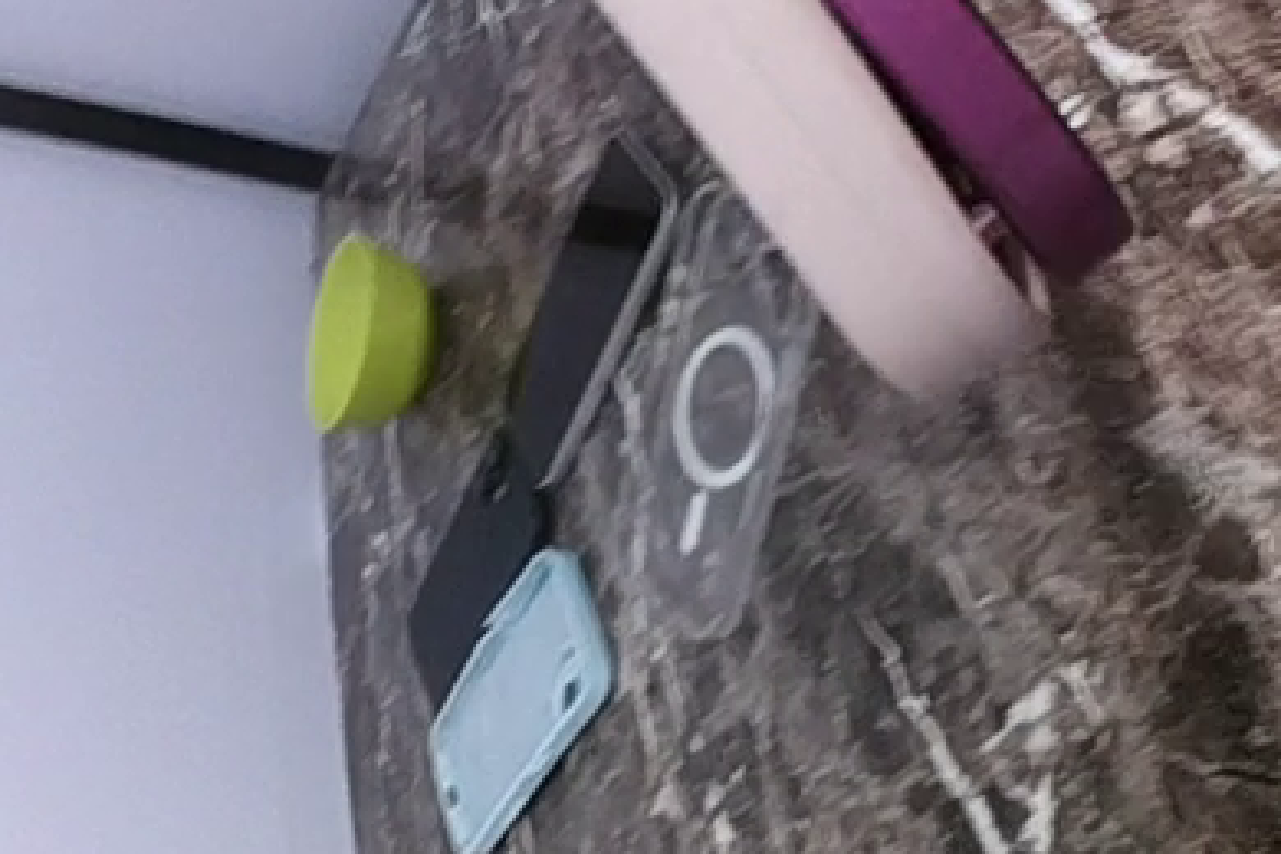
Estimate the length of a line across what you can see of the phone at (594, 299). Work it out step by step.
True span ≈ 14.2 cm
Endpoints: (528, 462), (653, 158)
Span in pixels = √((653 − 528)² + (462 − 158)²) = 329 px
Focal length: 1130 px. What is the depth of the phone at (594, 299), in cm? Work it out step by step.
Distance = focal length × true span ÷ span in pixels = 1130 × 14.2 ÷ 329 = 48.8 cm
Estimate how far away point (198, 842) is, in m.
0.63
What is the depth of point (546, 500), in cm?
48.6
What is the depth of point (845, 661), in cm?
31.6
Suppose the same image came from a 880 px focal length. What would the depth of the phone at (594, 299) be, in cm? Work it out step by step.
Distance = focal length × true span ÷ span in pixels = 880 × 14.2 ÷ 329 = 38.0 cm
